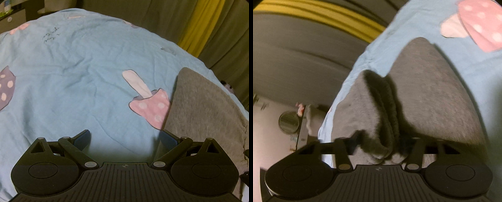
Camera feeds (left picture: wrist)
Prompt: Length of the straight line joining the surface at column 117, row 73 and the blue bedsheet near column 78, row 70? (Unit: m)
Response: about 0.087 m

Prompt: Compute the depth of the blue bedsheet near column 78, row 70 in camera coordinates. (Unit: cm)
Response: about 22.6 cm

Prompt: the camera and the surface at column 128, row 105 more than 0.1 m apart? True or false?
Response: true

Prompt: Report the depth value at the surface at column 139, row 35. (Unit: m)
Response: about 0.398 m

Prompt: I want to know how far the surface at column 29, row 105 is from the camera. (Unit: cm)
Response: about 14.9 cm

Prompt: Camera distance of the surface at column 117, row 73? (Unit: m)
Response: about 0.249 m

